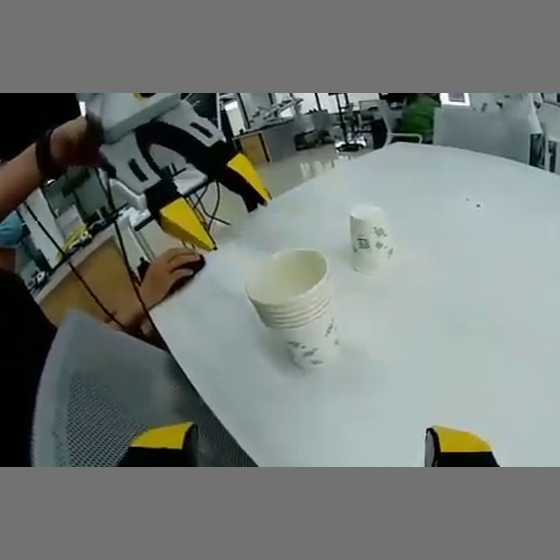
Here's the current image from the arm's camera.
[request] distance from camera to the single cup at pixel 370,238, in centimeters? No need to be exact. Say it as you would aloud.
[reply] thirty-four centimetres
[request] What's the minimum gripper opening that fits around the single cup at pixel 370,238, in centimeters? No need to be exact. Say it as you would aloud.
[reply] five centimetres
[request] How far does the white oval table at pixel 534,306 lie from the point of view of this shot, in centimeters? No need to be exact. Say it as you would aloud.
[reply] twenty-five centimetres
